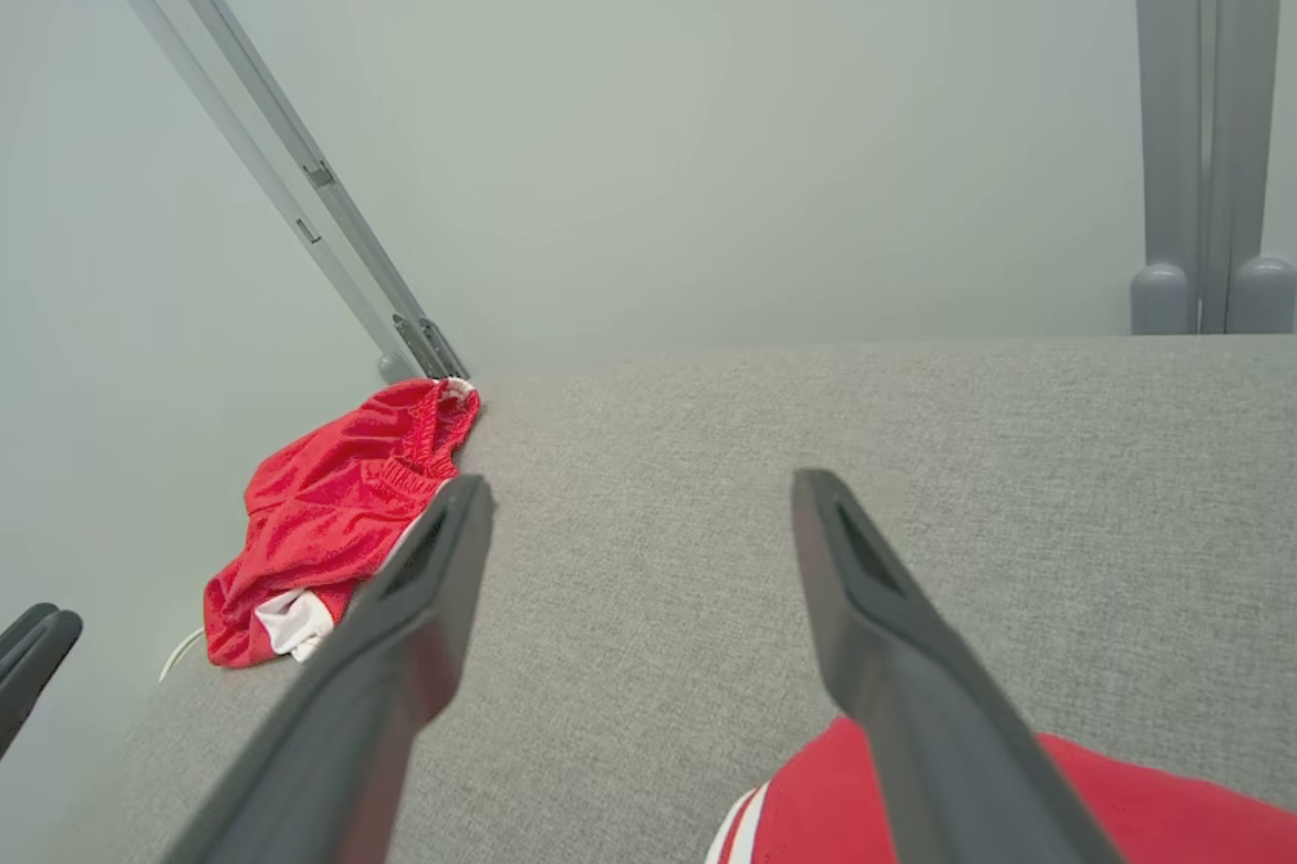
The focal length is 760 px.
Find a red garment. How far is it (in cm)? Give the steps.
Location: (349, 480)
Edges: (208, 655), (430, 379)
Span in the image = sqrt((430 - 208)^2 + (655 - 379)^2) = 354 px
Physical span: about 23.9 cm
Distance = focal length * physical span / span in the image = 760 * 23.9 / 354 = 51.3 cm
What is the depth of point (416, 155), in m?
0.957
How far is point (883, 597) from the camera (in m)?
0.084
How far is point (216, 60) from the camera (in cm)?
92.9
